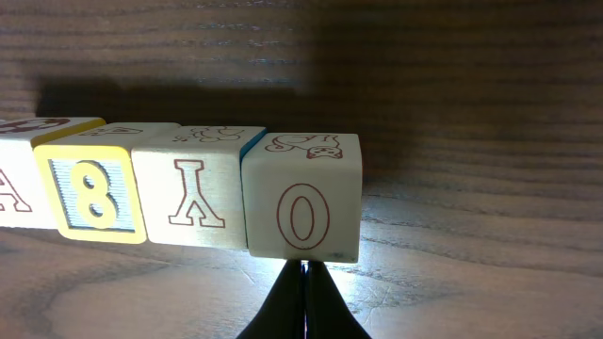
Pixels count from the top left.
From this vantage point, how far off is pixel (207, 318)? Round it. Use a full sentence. Measured from the camera, pixel (207, 318) is 14 cm away.
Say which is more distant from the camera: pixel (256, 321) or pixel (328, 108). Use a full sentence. Depth comparison of pixel (256, 321) and pixel (328, 108): the farther is pixel (328, 108).
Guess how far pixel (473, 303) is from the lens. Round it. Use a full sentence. The camera sees pixel (473, 303) at a depth of 11 cm.
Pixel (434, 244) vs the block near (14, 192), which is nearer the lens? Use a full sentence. Looking at pixel (434, 244) and the block near (14, 192), the camera sits closer to the block near (14, 192).
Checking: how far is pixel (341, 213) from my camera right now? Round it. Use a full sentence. The camera is separated from pixel (341, 213) by 8 cm.
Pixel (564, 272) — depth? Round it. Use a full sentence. Relative to the camera, pixel (564, 272) sits at a depth of 11 cm.
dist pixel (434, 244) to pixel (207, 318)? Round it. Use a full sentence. A string stretched from pixel (434, 244) to pixel (207, 318) would measure 10 cm.
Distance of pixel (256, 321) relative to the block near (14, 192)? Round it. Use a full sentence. The vector from the block near (14, 192) to pixel (256, 321) has a length of 8 cm.
